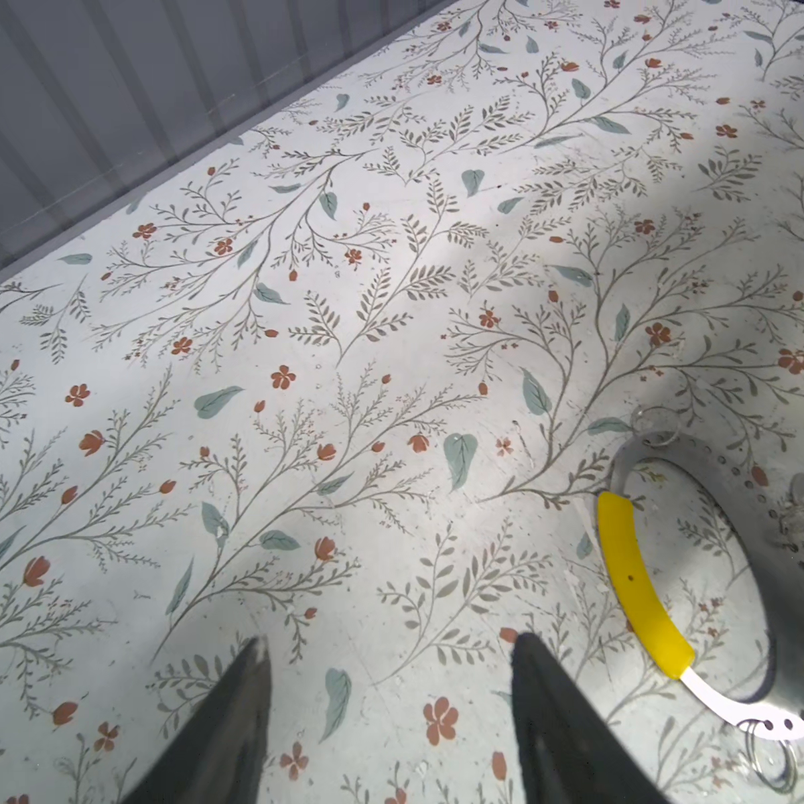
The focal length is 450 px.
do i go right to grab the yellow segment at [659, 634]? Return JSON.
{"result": true}
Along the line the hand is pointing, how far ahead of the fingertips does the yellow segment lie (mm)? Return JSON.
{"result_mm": 80}
